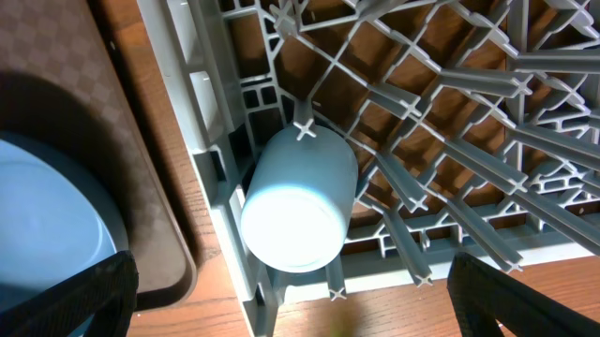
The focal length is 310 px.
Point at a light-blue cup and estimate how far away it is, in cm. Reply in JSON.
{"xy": [296, 212], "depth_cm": 15.2}
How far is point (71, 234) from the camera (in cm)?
28.0
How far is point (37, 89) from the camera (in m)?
0.236
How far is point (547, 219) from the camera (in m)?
0.210
